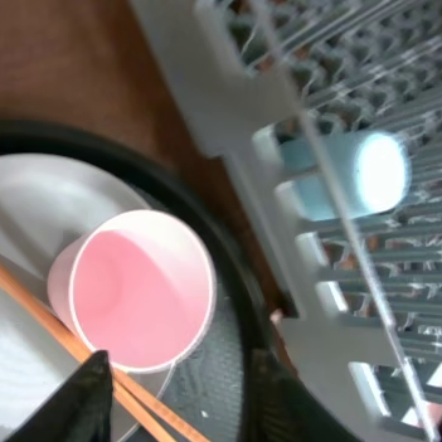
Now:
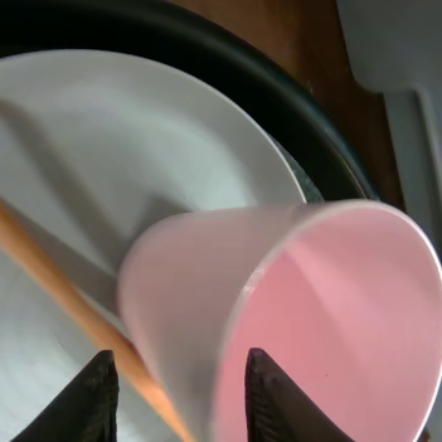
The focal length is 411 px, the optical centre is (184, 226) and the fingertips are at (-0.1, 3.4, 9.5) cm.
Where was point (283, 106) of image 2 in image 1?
[144, 173]
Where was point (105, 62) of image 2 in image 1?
[29, 159]
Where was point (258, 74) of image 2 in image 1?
[122, 158]
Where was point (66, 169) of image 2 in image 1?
[11, 220]
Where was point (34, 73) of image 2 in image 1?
out of view
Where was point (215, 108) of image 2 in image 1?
[98, 178]
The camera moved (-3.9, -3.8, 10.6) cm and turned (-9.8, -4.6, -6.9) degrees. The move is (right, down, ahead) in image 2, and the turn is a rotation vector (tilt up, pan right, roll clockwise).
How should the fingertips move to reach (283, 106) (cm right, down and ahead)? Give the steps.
Same point in image 1: (144, 173)
Lens distortion: small
Without the rotation = (144, 173) rotated by (9.8, 4.6, 6.9) degrees = (187, 97)
Shift in x = 187 − 283 = -96 px
Pixels from centre = 187 − 184 = 3 px
Depth = (focal length × move right − pixels from centre × move ahead) / shift = (411 × (-3.9) − 3 × 10.6) / (-96) = (-1602.9 − 31.8) / (-96) = -1634.7 / (-96) = 17.0 cm
Right of the camera = (x − centre x) × depth / focal length = (283 − 184) × 17.0 / 411 = 4.1 cm
Down from the camera = (y − centre y) × depth / focal length = (106 − 226) × 17.0 / 411 = -5.0 cm
From the fingertips = (right, down, depth) − fingertips = (4.1, -5.0, 17.0) − (-0.1, 3.4, 9.5) = (4.2, -8.4, 7.5) cm
Between the fingers? no
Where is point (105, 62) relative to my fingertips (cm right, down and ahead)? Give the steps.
Same point in image 1: (29, 159)
Lens distortion: small
Without the rotation = (29, 159) rotated by (9.8, 4.6, 6.9) degrees = (73, 70)
Shift in x = 73 − 105 = -32 px
Pixels from centre = 73 − 184 = -111 px
Depth = (focal length × move right − pixels from centre × move ahead) / shift = (411 × (-3.9) − (-111) × 10.6) / (-32) = (-1602.9 − (-1176.6)) / (-32) = -426.3 / (-32) = 13.3 cm
Right of the camera = (x − centre x) × depth / focal length = (105 − 184) × 13.3 / 411 = -2.6 cm
Down from the camera = (y − centre y) × depth / focal length = (62 − 226) × 13.3 / 411 = -5.3 cm
From the fingertips = (right, down, depth) − fingertips = (-2.6, -5.3, 13.3) − (-0.1, 3.4, 9.5) = (-2.5, -8.7, 3.8) cm
Between the fingers? no
